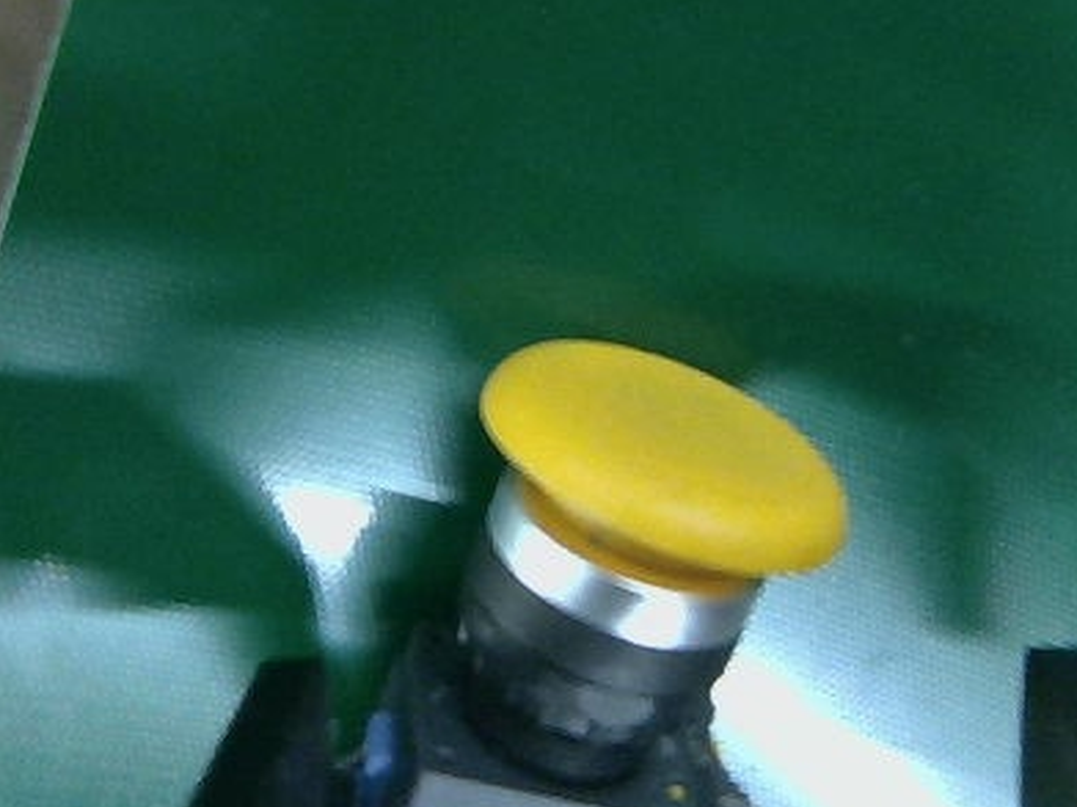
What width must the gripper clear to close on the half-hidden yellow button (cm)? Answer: Around 3.7 centimetres.
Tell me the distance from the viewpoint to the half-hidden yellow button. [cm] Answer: Around 11.9 centimetres.
